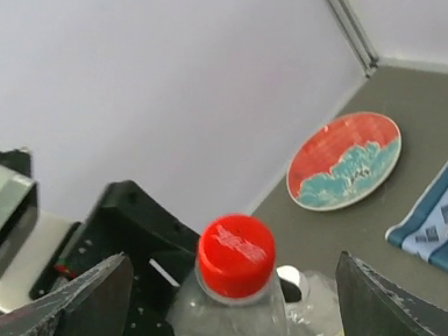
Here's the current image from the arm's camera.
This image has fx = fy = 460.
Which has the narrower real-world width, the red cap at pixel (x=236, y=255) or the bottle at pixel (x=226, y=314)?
The red cap

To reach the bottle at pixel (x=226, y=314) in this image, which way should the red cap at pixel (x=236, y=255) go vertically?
Down

